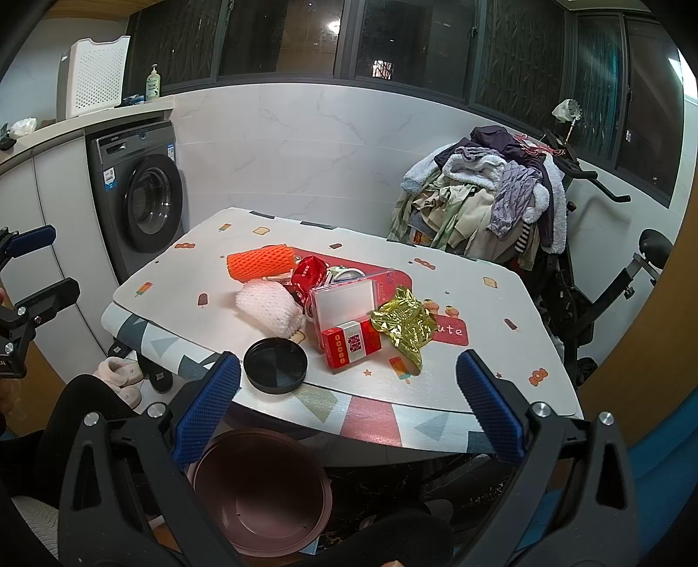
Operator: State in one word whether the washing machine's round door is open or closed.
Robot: closed
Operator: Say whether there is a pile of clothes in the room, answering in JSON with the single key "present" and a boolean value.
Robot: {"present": true}
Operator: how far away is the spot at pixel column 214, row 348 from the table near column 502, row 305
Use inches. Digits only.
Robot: 24.1
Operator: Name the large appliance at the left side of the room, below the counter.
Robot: washing machine
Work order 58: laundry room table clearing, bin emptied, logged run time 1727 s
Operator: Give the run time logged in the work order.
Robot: 1727 s
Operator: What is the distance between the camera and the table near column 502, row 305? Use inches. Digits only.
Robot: 22.3
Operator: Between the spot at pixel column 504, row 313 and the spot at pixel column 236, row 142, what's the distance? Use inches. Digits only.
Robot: 54.3
